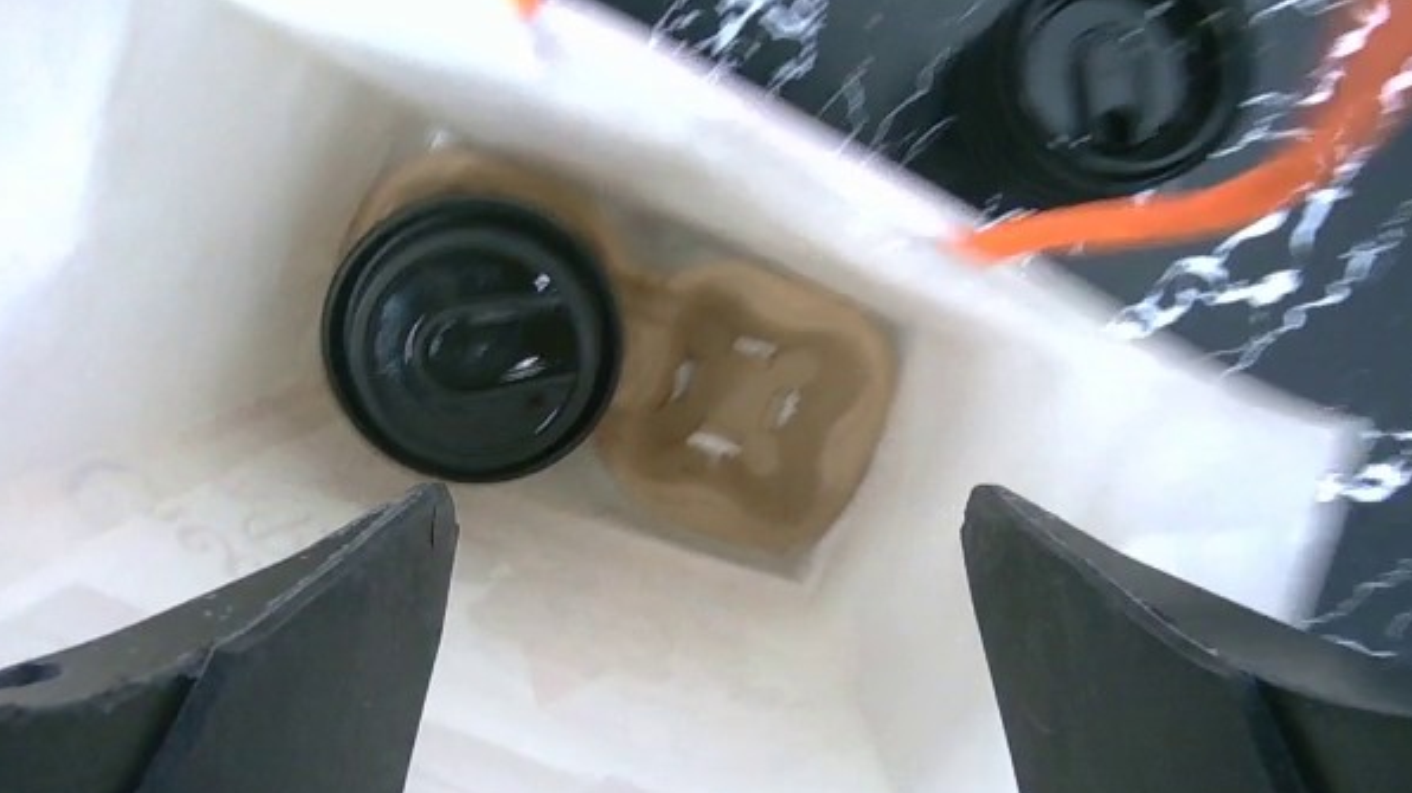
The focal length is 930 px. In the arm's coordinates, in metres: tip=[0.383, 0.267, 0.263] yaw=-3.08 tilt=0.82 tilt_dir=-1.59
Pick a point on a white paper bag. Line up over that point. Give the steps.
White paper bag: at (690, 742)
Spot straight below the gripper: (667, 393)
Gap right in the image: about -0.001 m
Gap up in the image: about -0.067 m
Image right, in the arm's axes = (cos(yaw), sin(yaw)) = (cos(-3.08), sin(-3.08)) = (-0.998, -0.062)
Image up, in the arm's axes = (-sin(yaw), cos(yaw)) = (0.062, -0.998)
Move = gap right * image right + gap up * image up = -0.001 * (-0.998, -0.062) + (-0.067) * (0.062, -0.998) = (-0.003, 0.067) m
New position = tip + move = (0.383, 0.267) + (-0.003, 0.067) = (0.380, 0.334) m
Length of the move = sqrt((-0.003)^2 + 0.067^2) = 0.067 m
Lined up before moving (within 0.02 m)? 0.067 >= 0.02, so no
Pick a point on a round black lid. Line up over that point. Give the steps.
Round black lid: at (475, 344)
Spot straight below the gripper: (667, 393)
Gap right in the image: about -0.060 m
Gap up in the image: about 0.024 m
Image right, in the arm's axes = (cos(yaw), sin(yaw)) = (cos(-3.08), sin(-3.08)) = (-0.998, -0.062)
Image up, in the arm's axes = (-sin(yaw), cos(yaw)) = (0.062, -0.998)
Move = gap right * image right + gap up * image up = -0.060 * (-0.998, -0.062) + 0.024 * (0.062, -0.998) = (0.061, -0.020) m
New position = tip + move = (0.383, 0.267) + (0.061, -0.020) = (0.444, 0.247) m
Length of the move = sqrt(0.061^2 + (-0.020)^2) = 0.064 m
Lined up before moving (within 0.02 m)? 0.064 >= 0.02, so no
